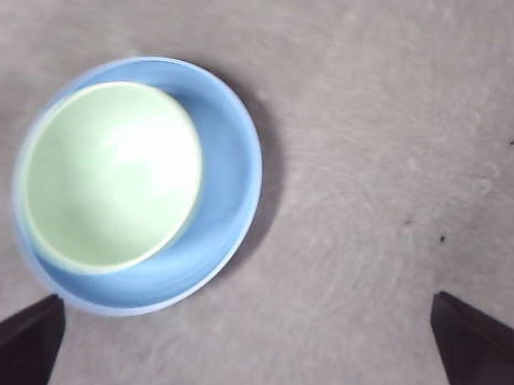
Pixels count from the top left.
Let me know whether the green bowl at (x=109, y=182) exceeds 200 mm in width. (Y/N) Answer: N
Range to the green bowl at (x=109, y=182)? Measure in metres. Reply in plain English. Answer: Relative to the camera, the green bowl at (x=109, y=182) sits at a depth of 0.391 m.
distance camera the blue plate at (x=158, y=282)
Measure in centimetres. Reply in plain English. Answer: In this image, the depth of the blue plate at (x=158, y=282) is roughly 36.6 cm.
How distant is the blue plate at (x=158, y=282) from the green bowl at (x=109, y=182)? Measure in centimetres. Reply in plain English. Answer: Going straight from the green bowl at (x=109, y=182) to the blue plate at (x=158, y=282) covers 8.9 cm.
